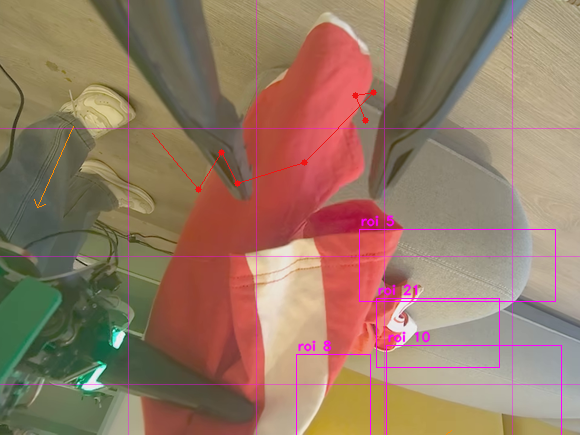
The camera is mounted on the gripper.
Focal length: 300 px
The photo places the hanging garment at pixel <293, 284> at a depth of 17.6 cm.
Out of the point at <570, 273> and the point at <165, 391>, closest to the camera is the point at <165, 391>.
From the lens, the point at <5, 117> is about 97.7 cm away.
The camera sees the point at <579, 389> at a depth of 97.2 cm.
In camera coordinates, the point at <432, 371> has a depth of 94.7 cm.
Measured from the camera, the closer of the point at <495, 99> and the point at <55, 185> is the point at <495, 99>.
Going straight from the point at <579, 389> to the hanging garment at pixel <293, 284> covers 145.5 cm.
